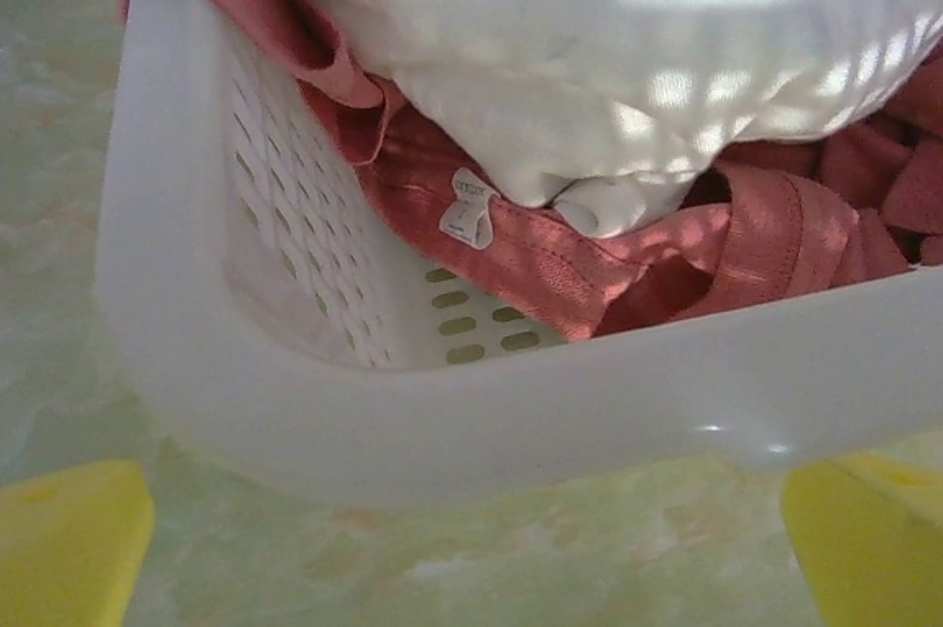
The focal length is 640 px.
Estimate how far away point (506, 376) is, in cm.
6.6
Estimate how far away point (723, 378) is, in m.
0.07
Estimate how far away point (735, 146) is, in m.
0.19
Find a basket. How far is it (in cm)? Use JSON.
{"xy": [255, 383], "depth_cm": 6.6}
